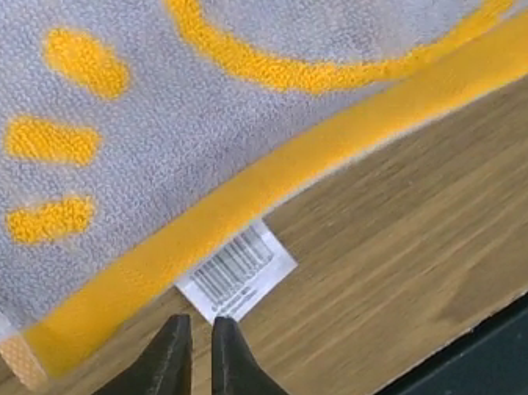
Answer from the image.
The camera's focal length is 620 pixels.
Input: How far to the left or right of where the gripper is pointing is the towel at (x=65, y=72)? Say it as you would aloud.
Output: Three centimetres left.
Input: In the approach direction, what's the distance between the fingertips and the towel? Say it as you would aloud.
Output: Four centimetres.
